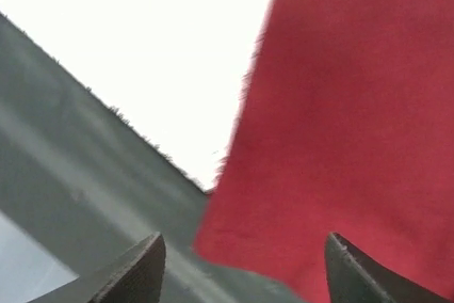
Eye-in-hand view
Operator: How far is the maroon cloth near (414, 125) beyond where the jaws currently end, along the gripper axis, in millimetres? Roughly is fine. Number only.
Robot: 61
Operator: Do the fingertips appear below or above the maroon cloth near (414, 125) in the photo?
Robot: below
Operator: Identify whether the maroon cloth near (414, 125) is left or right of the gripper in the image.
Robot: right
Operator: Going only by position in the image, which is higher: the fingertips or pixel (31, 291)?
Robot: the fingertips
